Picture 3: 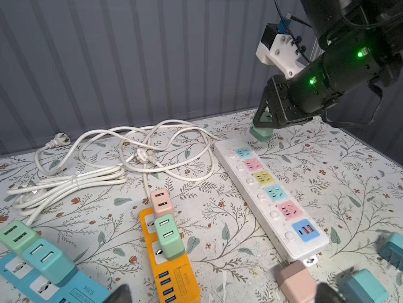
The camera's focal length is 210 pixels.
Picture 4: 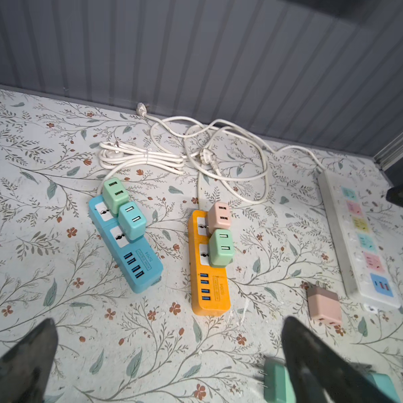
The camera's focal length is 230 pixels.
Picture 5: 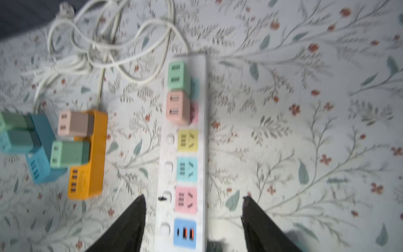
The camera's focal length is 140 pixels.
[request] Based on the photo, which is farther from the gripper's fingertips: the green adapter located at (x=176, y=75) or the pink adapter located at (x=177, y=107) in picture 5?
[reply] green adapter
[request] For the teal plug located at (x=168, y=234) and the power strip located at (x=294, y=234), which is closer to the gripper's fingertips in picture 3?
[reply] teal plug
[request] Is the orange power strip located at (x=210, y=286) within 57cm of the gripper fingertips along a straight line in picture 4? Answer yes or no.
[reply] yes
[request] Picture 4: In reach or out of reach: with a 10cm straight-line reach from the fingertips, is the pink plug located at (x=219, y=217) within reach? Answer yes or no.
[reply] no
